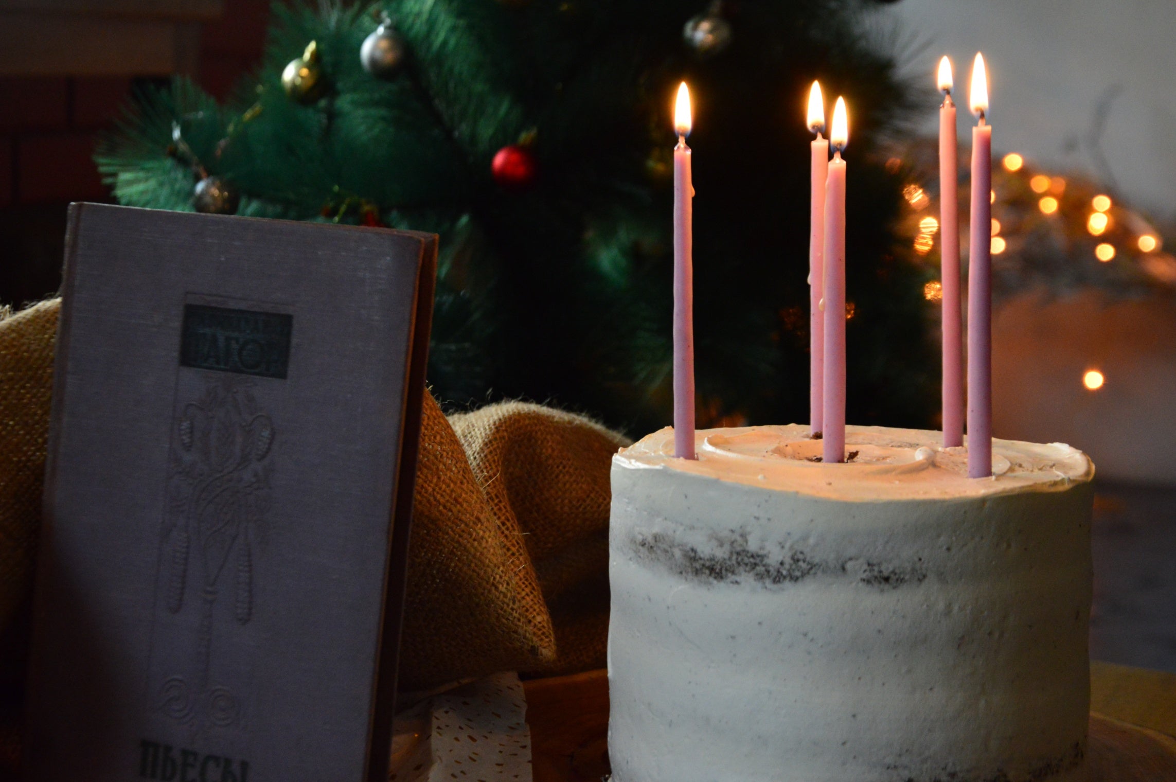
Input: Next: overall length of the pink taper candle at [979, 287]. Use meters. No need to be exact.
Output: 0.14 meters
